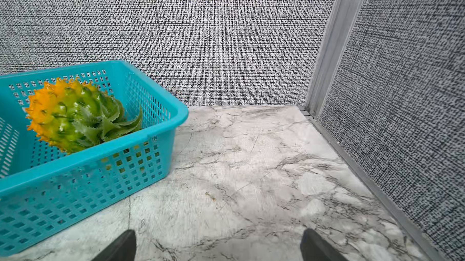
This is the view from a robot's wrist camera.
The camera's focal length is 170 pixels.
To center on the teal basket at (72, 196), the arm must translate left.
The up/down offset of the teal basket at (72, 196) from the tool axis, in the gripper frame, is 0.040 m down.
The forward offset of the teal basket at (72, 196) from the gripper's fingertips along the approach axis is 0.074 m.
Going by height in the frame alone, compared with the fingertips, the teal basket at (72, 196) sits higher.
